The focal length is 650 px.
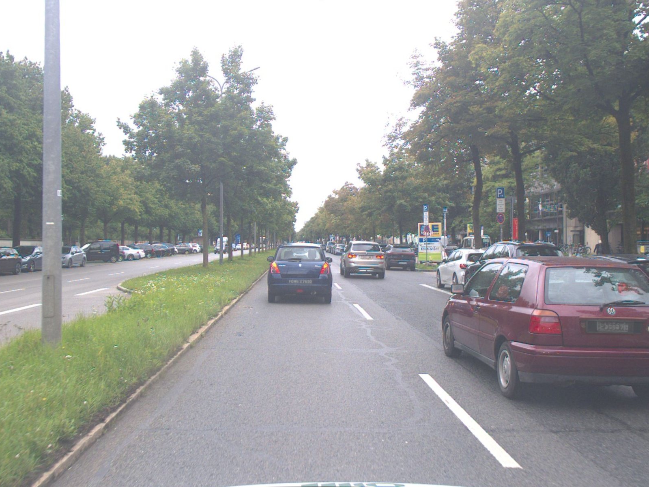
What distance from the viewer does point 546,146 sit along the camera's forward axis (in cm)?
2382

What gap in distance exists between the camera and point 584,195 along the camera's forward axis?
53.2 metres

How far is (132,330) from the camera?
7.65 m

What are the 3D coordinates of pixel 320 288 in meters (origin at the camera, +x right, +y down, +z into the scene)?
(-0.09, 1.05, 15.97)

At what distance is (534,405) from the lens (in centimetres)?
598

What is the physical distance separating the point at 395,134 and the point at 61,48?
26905 mm

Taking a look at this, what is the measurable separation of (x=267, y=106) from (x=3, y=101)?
19880 mm

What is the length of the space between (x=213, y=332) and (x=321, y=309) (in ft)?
14.9

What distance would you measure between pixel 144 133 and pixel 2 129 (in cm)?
1341

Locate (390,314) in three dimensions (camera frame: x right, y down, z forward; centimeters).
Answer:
(146, 150, 1448)

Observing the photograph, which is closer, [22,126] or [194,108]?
[194,108]

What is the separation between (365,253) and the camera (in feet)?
95.6

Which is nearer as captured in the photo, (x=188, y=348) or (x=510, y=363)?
(x=510, y=363)

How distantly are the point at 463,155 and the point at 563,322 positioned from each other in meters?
25.8

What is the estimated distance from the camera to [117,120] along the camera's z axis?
89.4 ft

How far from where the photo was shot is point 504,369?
679 cm

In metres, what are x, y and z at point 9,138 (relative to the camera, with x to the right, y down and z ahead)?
(-17.58, -5.54, 36.32)

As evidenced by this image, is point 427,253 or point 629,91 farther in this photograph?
point 427,253

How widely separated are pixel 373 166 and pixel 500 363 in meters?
45.6

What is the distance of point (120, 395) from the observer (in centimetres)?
574

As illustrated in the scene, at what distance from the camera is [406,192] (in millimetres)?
49170

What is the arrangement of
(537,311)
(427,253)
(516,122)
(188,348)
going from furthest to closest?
(427,253)
(516,122)
(188,348)
(537,311)

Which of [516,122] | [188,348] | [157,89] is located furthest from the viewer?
[157,89]
